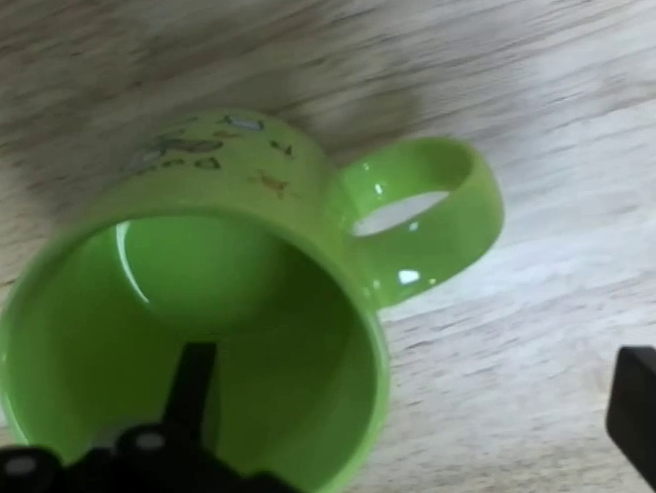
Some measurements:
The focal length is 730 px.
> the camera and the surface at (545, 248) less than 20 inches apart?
Yes
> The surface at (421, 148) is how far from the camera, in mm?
213 millimeters
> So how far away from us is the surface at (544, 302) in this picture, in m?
0.258 meters
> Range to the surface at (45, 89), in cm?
22.4 centimeters
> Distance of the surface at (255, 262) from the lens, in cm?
23.8 centimeters
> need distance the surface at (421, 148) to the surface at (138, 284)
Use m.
0.102 meters
